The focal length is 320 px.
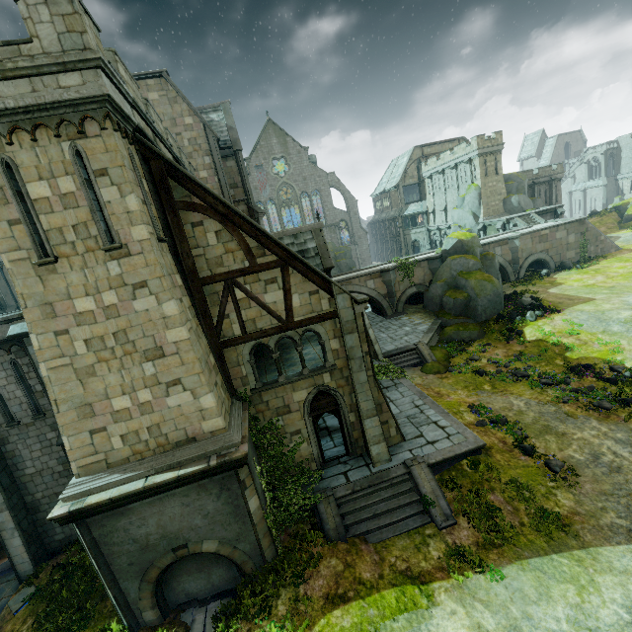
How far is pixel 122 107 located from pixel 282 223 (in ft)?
175

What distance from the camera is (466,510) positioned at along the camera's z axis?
445 inches

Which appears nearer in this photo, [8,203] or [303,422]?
[8,203]

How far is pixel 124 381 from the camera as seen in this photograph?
8898mm

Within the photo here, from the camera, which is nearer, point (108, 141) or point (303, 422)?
point (108, 141)

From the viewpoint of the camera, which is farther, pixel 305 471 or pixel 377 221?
pixel 377 221

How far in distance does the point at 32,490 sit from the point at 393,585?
1468 centimetres

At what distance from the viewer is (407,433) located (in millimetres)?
14508

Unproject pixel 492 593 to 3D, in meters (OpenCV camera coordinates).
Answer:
(5.00, 7.88, 8.96)

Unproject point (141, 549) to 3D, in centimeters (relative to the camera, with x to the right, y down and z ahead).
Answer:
(-518, 694, 939)

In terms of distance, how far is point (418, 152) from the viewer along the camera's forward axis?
5812 cm

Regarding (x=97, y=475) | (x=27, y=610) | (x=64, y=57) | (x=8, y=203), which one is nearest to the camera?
(x=64, y=57)

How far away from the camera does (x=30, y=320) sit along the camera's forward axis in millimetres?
8258

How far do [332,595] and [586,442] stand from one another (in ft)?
39.1

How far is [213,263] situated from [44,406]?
9413 mm

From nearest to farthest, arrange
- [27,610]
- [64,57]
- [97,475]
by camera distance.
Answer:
[64,57] → [97,475] → [27,610]

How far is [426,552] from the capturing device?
1041 centimetres

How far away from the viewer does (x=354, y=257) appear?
6372cm

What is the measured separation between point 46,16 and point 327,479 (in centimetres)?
1588

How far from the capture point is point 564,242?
34656 millimetres

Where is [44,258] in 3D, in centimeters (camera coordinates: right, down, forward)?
(-698, -149, 814)

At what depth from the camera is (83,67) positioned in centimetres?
723

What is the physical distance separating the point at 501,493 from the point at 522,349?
43.3ft
